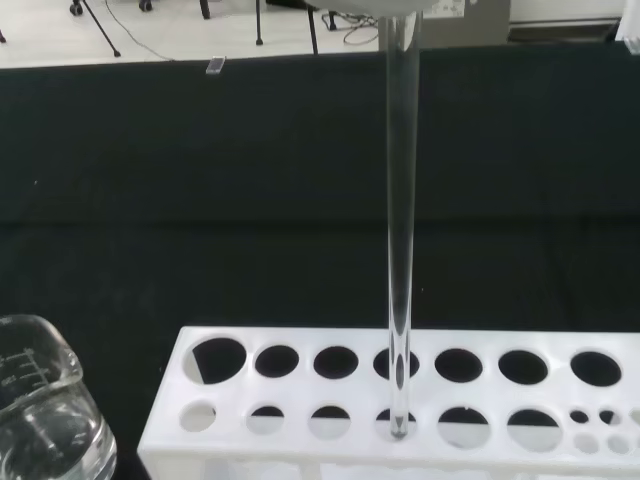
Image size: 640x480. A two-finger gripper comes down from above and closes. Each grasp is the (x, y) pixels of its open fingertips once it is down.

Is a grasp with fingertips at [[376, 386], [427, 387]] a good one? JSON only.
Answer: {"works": true}

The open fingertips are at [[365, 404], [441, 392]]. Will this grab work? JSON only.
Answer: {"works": true}

